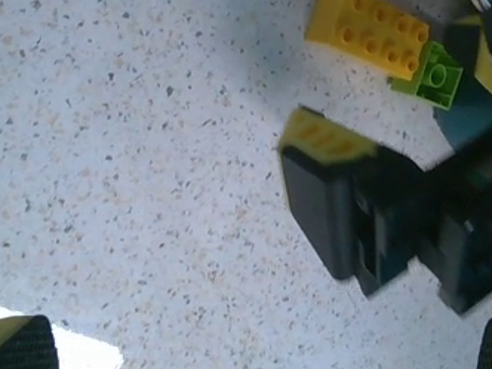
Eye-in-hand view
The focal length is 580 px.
the yellow lego near <353, 21> grip opening ... 0.03 m
real distance the yellow lego near <353, 21> to the green lego near <434, 83> ... 0.07 m
